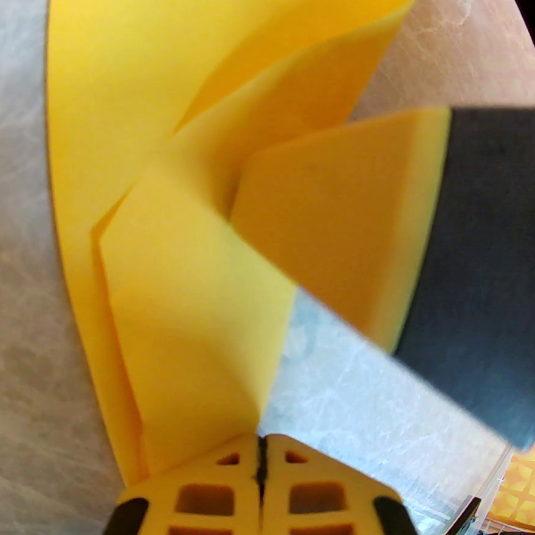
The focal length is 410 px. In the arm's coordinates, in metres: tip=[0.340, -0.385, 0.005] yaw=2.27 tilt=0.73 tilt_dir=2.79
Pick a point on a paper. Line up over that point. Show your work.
Paper: at (169, 12)
Where the gripper would land: (226, 431)
Error right in the picture ≈ -0.018 m
Error up in the picture ≈ 0.091 m
Picture right, in the arm's axes = (cos(yaw), sin(yaw)) = (cos(2.27), sin(2.27)) = (-0.644, 0.765)
Picture up, in the arm's axes = (-sin(yaw), cos(yaw)) = (-0.765, -0.644)
Move = error right · picture right + error up · picture up = -0.018 · (-0.644, 0.765) + 0.091 · (-0.765, -0.644) = (-0.058, -0.072) m
Target = tip + move = (0.340, -0.385) + (-0.058, -0.072) = (0.282, -0.457) m
Distance to move = √((-0.058)² + (-0.072)²) = 0.092 m
Lined up to begin with (within 0.02 m)? 0.092 ≥ 0.02, so no
